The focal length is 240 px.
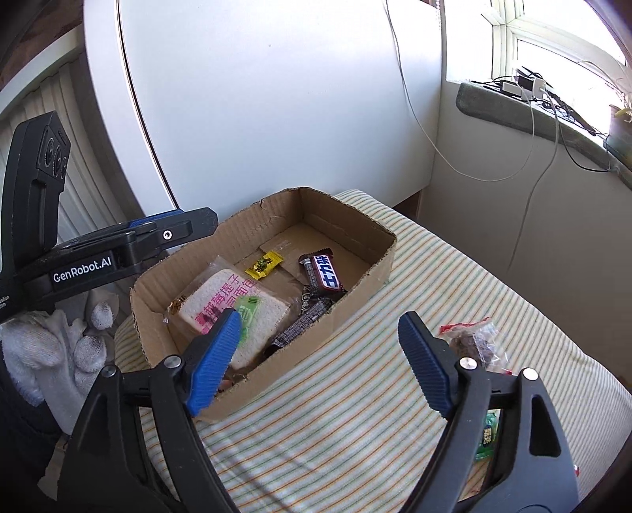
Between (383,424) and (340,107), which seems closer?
(383,424)

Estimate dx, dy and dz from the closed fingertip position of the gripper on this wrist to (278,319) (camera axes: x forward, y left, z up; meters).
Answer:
(0.075, 0.035, -0.023)

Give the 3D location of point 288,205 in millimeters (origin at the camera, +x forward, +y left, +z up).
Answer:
(330, 39, 62)

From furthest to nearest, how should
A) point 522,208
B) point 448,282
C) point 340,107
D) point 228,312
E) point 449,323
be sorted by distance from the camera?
point 522,208 → point 340,107 → point 448,282 → point 449,323 → point 228,312

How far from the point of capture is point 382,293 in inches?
10.28

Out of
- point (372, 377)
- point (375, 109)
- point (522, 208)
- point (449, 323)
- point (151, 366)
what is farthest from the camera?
point (522, 208)

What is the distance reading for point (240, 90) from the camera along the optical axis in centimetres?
23.1

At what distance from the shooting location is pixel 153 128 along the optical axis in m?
0.195

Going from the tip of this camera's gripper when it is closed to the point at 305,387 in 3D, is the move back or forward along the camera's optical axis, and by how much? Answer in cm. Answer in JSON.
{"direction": "forward", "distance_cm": 6.6}

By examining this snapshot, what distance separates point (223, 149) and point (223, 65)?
0.107 meters

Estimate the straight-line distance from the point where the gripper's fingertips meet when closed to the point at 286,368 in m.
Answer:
0.100

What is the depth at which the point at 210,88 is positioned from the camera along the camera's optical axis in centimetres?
20.8

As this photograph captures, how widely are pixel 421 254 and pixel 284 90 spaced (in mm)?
277

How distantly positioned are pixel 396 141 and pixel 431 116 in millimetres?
149

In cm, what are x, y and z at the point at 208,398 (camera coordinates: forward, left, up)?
(6.7, 3.8, -5.2)

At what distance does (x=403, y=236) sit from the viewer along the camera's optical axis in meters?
0.318

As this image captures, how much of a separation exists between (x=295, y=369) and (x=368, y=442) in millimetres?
96

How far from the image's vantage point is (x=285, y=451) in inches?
5.97

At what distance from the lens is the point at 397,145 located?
1.498ft

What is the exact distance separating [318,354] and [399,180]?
0.452m

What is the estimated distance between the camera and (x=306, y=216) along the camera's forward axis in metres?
0.346

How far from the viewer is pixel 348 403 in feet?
0.596

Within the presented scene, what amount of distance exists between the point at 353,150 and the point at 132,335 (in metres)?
0.445

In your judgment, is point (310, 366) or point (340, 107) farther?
point (340, 107)

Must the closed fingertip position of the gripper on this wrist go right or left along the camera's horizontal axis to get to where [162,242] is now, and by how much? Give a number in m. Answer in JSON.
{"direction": "left", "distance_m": 0.082}

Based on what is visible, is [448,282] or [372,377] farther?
[448,282]

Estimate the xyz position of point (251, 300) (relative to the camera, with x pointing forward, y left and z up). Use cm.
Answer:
(21.4, 6.1, -4.5)
